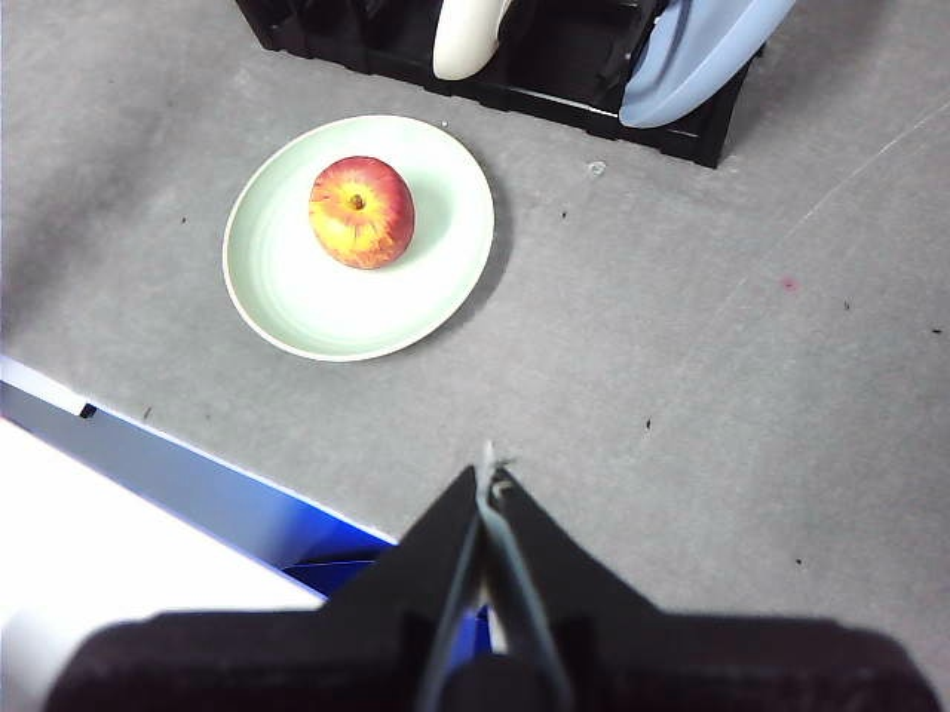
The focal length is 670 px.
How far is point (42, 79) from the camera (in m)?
0.61
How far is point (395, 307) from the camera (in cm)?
47.3
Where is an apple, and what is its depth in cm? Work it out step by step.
Position in the image: (359, 212)
Edge pixels: (360, 157), (360, 267)
Size in the image = 267 - 157 = 110 px
Actual size: about 7.2 cm
Depth = focal length * actual size / size in the image = 670 * 7.2 / 110 = 43.9 cm
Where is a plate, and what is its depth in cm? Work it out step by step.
Position in the image: (299, 297)
Edge pixels: (226, 283), (492, 194)
Size in the image = sqrt((492 - 226)^2 + (283 - 194)^2) = 280 px
Actual size: about 19.9 cm
Depth = focal length * actual size / size in the image = 670 * 19.9 / 280 = 47.6 cm
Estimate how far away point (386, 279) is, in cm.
48.3
